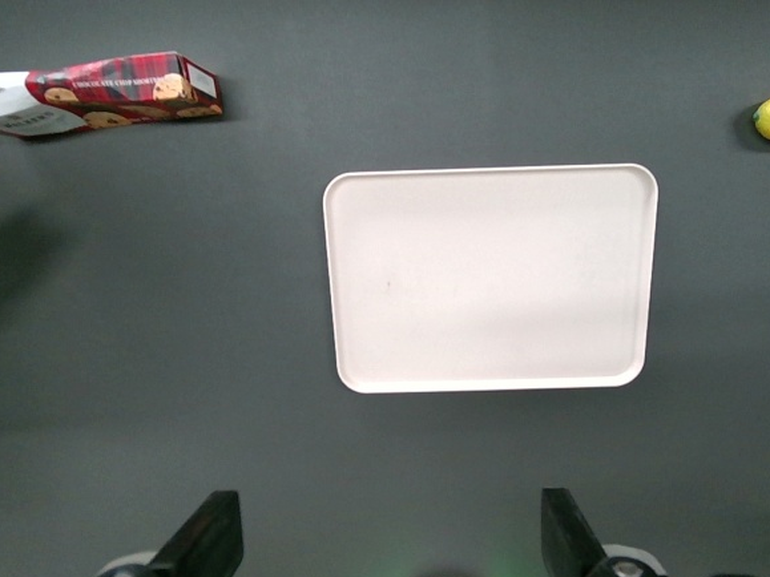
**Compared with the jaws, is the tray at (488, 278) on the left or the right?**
right

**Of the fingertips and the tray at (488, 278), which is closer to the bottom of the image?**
the fingertips

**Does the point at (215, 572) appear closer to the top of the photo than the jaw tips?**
no

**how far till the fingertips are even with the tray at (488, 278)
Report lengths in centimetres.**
42.8

